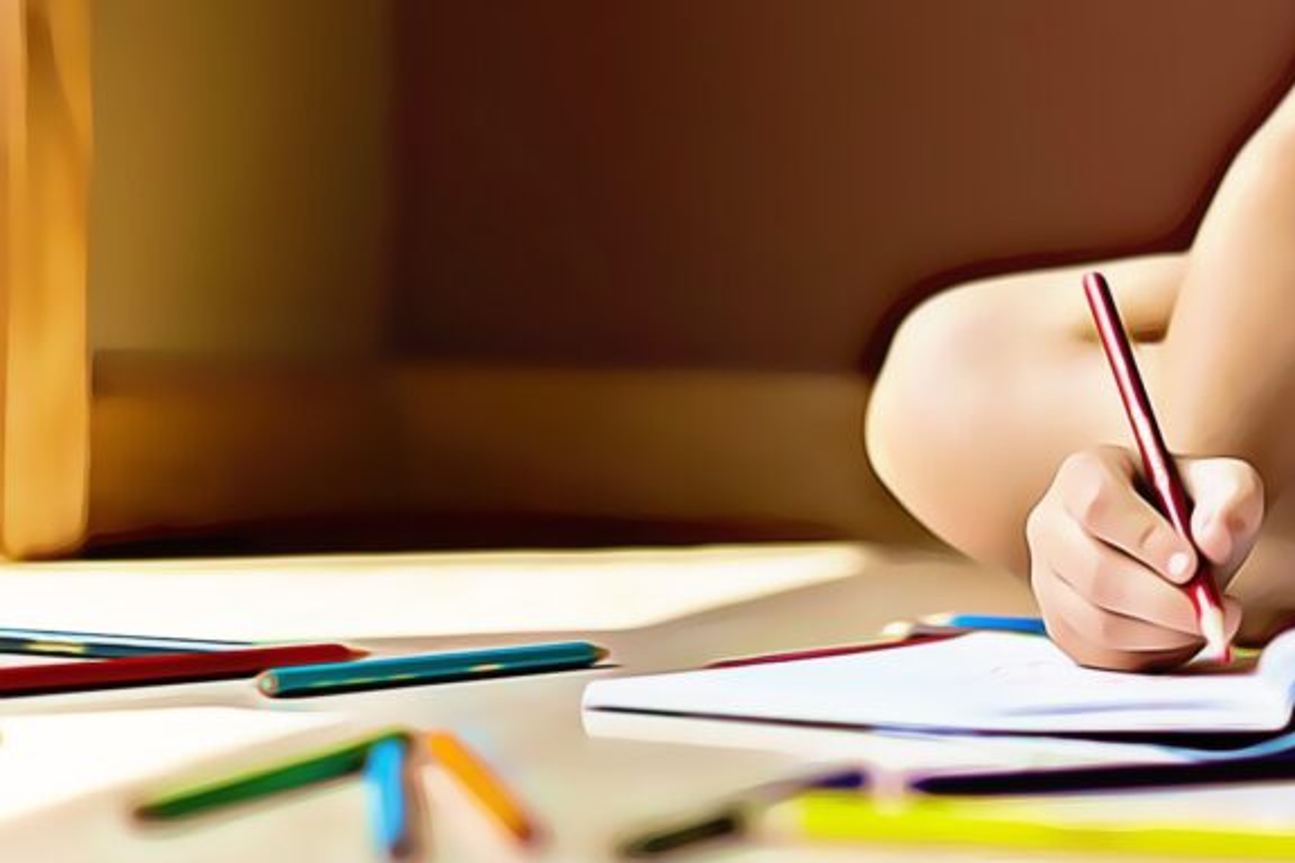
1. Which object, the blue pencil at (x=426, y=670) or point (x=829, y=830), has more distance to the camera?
blue pencil at (x=426, y=670)
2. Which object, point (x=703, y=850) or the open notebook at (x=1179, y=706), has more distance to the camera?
open notebook at (x=1179, y=706)
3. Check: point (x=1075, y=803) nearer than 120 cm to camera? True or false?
true
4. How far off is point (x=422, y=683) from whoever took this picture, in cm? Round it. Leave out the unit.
92
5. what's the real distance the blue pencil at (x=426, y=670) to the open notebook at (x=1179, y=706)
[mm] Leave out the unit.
270
